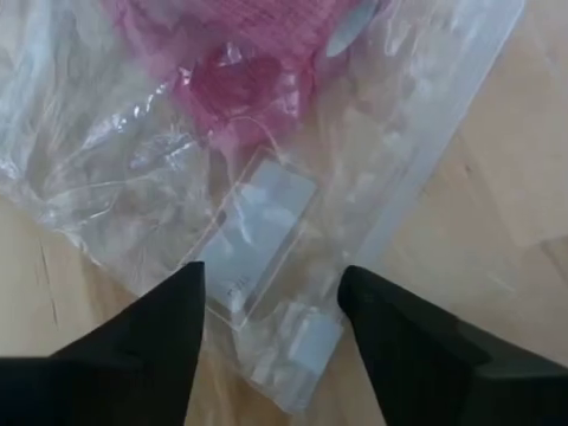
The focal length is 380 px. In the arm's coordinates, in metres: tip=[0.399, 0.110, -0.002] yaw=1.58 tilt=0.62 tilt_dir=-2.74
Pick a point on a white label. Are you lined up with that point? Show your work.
White label: at (264, 208)
Where the gripper would land if it went straight down: (282, 279)
Offset right in the picture ≈ -0.005 m
Offset up in the picture ≈ 0.020 m
Picture right, in the arm's axes = (cos(yaw), sin(yaw)) = (cos(1.58), sin(1.58)) = (-0.009, 1.000)
Picture up, in the arm's axes = (-sin(yaw), cos(yaw)) = (-1.000, -0.009)
Move = offset right × picture right + offset up × picture up = -0.005 × (-0.009, 1.000) + 0.020 × (-1.000, -0.009) = (-0.020, -0.005) m
Target = tip + move = (0.399, 0.110) + (-0.020, -0.005) = (0.379, 0.105) m
Distance to move = √((-0.020)² + (-0.005)²) = 0.021 m
Lined up (within 0.02 m)? 0.021 ≥ 0.02, so no
